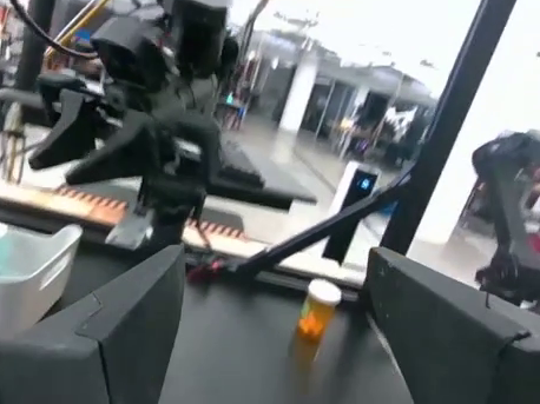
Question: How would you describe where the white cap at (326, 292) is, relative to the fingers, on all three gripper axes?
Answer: 10.0 centimetres right, 24.5 centimetres down, 34.5 centimetres forward

